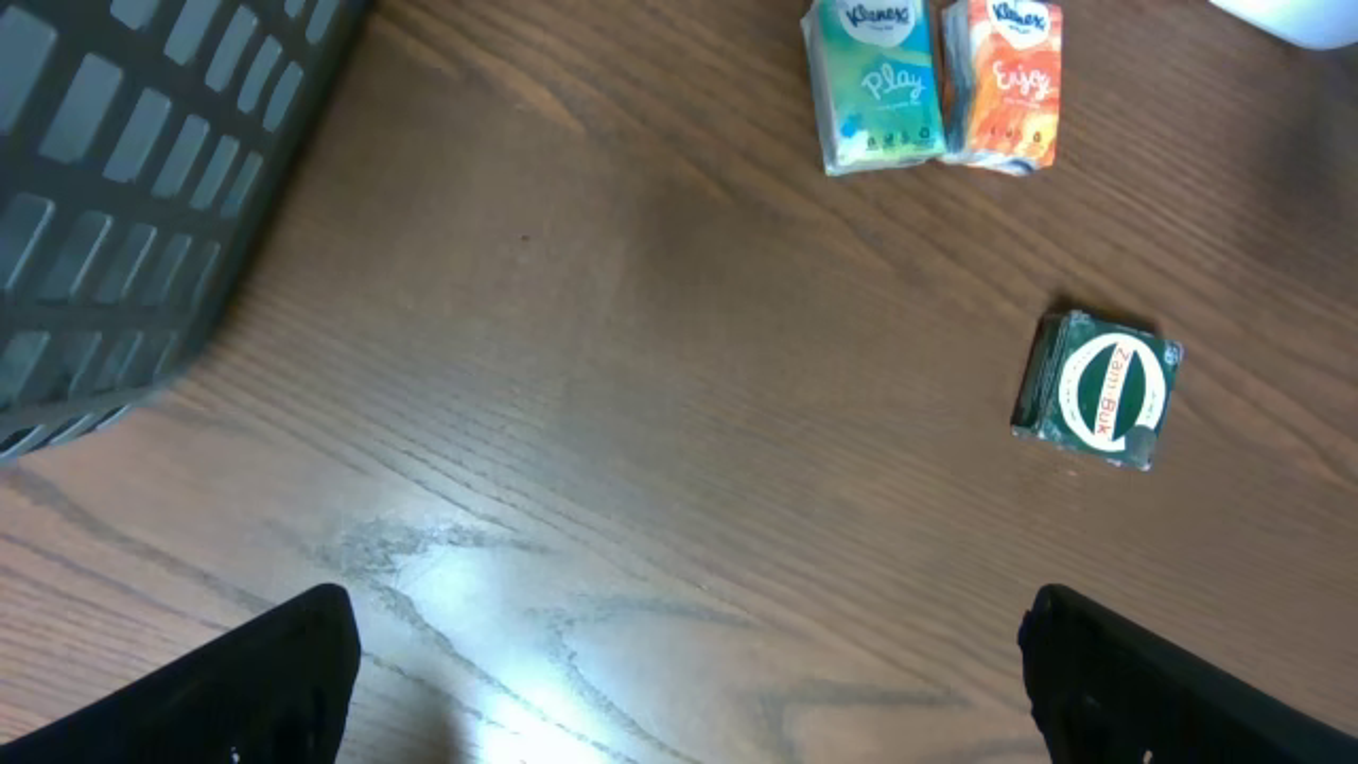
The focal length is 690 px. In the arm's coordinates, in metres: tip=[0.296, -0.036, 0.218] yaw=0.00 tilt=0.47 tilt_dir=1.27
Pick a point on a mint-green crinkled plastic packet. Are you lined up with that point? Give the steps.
Mint-green crinkled plastic packet: pixel (871, 41)
Where the gripper would land: (610, 449)
Offset right in the picture ≈ 0.110 m
Offset up in the picture ≈ 0.182 m
Picture right, in the arm's axes = (cos(yaw), sin(yaw)) = (cos(0.00), sin(0.00)) = (1.000, 0.000)
Picture up, in the arm's axes = (-sin(yaw), cos(yaw)) = (0.000, 1.000)
Move = offset right × picture right + offset up × picture up = 0.110 × (1.000, 0.000) + 0.182 × (0.000, 1.000) = (0.110, 0.182) m
Target = tip + move = (0.296, -0.036) + (0.110, 0.182) = (0.406, 0.146) m
Distance to move = √(0.110² + 0.182²) = 0.213 m
Lined up (within 0.02 m)? 0.213 ≥ 0.02, so no
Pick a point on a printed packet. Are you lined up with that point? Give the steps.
Printed packet: pixel (1002, 32)
Where the gripper would land: (610, 449)
Offset right in the picture ≈ 0.169 m
Offset up in the picture ≈ 0.188 m
Picture right, in the arm's axes = (cos(yaw), sin(yaw)) = (cos(0.00), sin(0.00)) = (1.000, 0.000)
Picture up, in the arm's axes = (-sin(yaw), cos(yaw)) = (0.000, 1.000)
Move = offset right × picture right + offset up × picture up = 0.169 × (1.000, 0.000) + 0.188 × (0.000, 1.000) = (0.169, 0.188) m
Target = tip + move = (0.296, -0.036) + (0.169, 0.188) = (0.465, 0.152) m
Distance to move = √(0.169² + 0.188²) = 0.253 m
Lined up (within 0.02 m)? 0.253 ≥ 0.02, so no
